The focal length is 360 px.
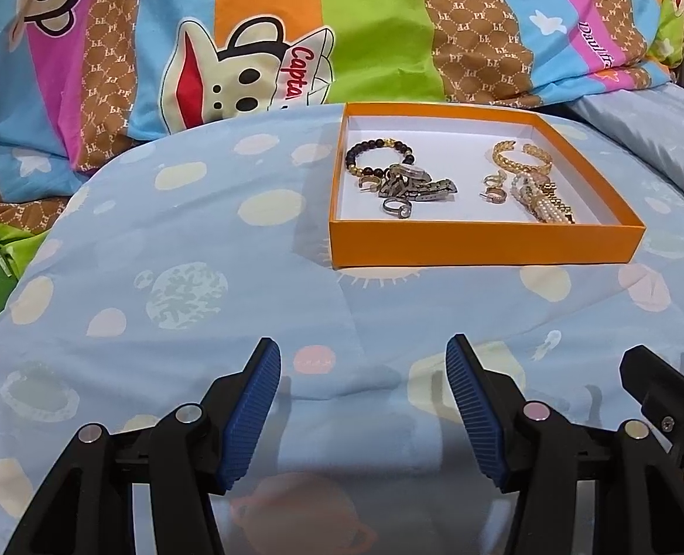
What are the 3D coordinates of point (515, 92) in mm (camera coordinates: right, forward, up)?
(230, 392, 244)

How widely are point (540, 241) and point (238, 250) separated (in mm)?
182

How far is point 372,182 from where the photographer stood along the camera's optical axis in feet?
0.879

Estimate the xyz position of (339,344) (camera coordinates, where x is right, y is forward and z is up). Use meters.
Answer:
(-0.001, 0.168, -0.032)

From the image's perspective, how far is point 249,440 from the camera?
8.6cm

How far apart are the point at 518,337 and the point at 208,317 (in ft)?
0.519

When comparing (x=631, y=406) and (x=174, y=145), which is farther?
(x=174, y=145)

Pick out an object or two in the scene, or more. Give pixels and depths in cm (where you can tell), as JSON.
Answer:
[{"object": "silver ring", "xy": [396, 208]}, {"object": "pearl strand", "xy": [537, 202]}, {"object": "grey watch", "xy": [417, 185], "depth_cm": 24.7}, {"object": "blue spotted bedcover", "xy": [221, 290], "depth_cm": 19.5}]

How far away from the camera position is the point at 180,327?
17.7 centimetres

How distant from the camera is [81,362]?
0.520 ft

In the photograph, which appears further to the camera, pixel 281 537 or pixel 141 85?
pixel 141 85

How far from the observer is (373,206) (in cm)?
24.6

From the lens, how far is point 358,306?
0.183 metres

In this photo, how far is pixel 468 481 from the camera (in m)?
0.117

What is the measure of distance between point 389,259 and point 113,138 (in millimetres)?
377

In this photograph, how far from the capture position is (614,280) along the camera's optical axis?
0.181 meters

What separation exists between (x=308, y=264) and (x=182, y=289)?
0.251 feet
